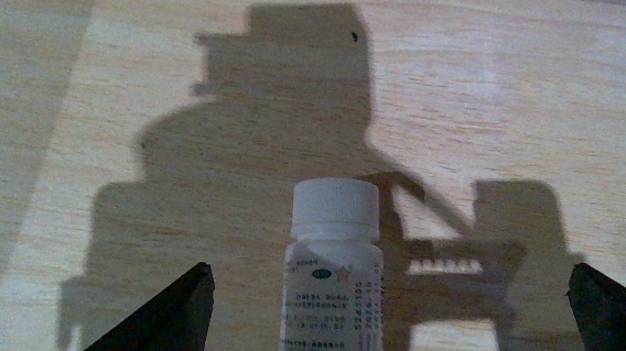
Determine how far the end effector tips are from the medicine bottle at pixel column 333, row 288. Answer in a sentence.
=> The medicine bottle at pixel column 333, row 288 is 2.1 cm away.
